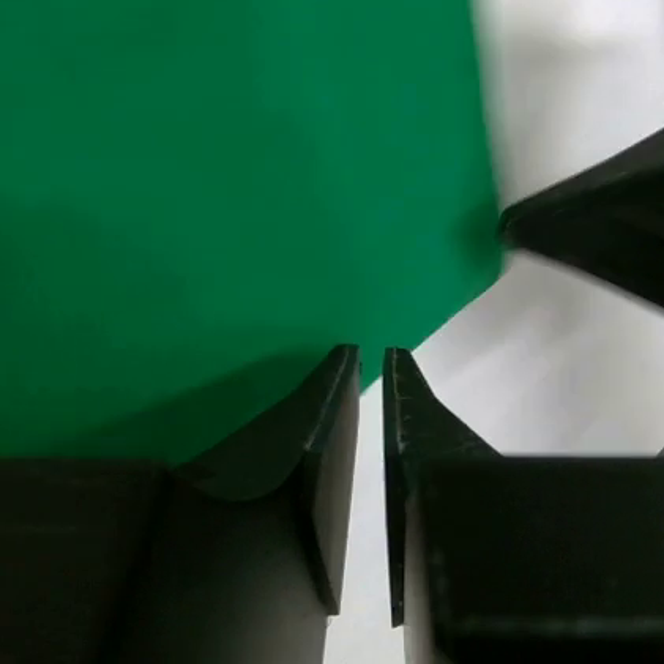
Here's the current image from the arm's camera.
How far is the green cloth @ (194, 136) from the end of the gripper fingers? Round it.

7 cm from the fingertips.

